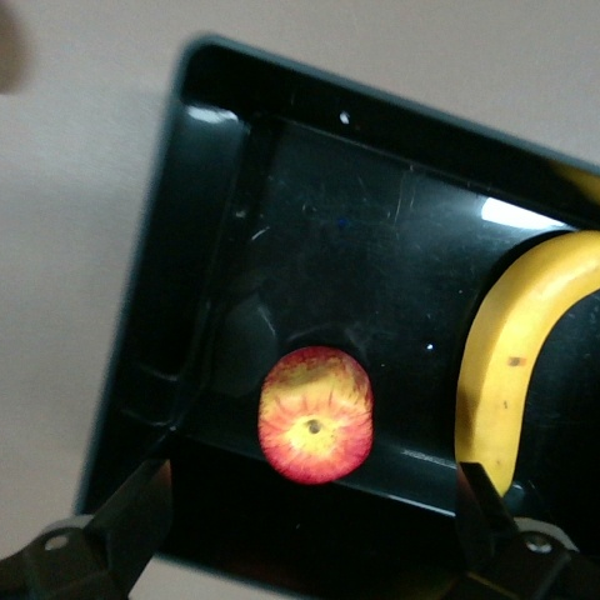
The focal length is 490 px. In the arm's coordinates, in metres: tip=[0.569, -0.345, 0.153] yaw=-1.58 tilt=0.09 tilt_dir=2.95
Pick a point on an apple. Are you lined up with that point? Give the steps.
Apple: at (316, 400)
Where the gripper would land: (327, 390)
Gap right in the image ≈ -0.006 m
Gap up in the image ≈ -0.005 m
Image right, in the arm's axes = (cos(yaw), sin(yaw)) = (cos(-1.58), sin(-1.58)) = (-0.009, -1.000)
Image up, in the arm's axes = (-sin(yaw), cos(yaw)) = (1.000, -0.009)
Move = gap right * image right + gap up * image up = -0.006 * (-0.009, -1.000) + (-0.005) * (1.000, -0.009) = (-0.005, 0.006) m
Goal = tip + move = (0.569, -0.345) + (-0.005, 0.006) = (0.564, -0.339) m
Distance to move = sqrt((-0.005)^2 + 0.006^2) = 0.008 m
Lined up (within 0.02 m)? 0.008 < 0.02, so yes
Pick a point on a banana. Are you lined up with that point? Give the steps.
Banana: at (571, 265)
Where the gripper would land: (327, 390)
Gap right in the image ≈ 0.137 m
Gap up in the image ≈ 0.062 m
Image right, in the arm's axes = (cos(yaw), sin(yaw)) = (cos(-1.58), sin(-1.58)) = (-0.009, -1.000)
Image up, in the arm's axes = (-sin(yaw), cos(yaw)) = (1.000, -0.009)
Move = gap right * image right + gap up * image up = 0.137 * (-0.009, -1.000) + 0.062 * (1.000, -0.009) = (0.061, -0.138) m
Goal = tip + move = (0.569, -0.345) + (0.061, -0.138) = (0.630, -0.483) m
Distance to move = sqrt(0.061^2 + (-0.138)^2) = 0.151 m
Lined up (within 0.02 m)? 0.151 >= 0.02, so no
